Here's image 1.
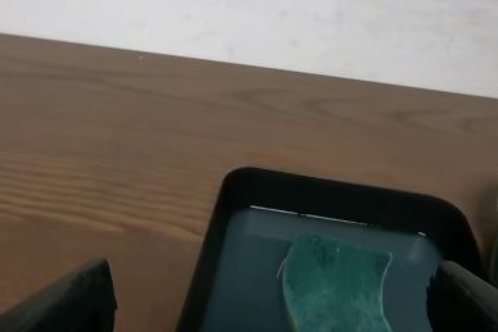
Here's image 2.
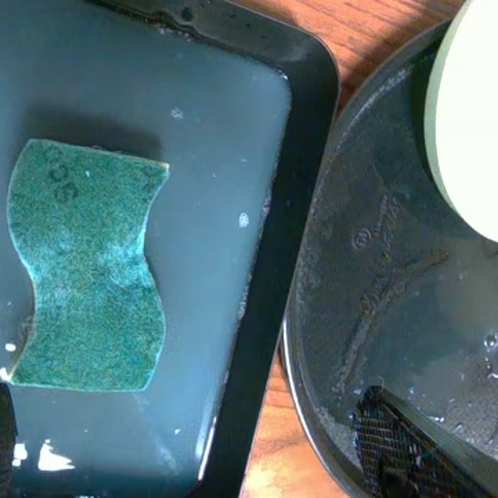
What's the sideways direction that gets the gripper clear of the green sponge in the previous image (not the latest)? left
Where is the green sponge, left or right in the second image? left
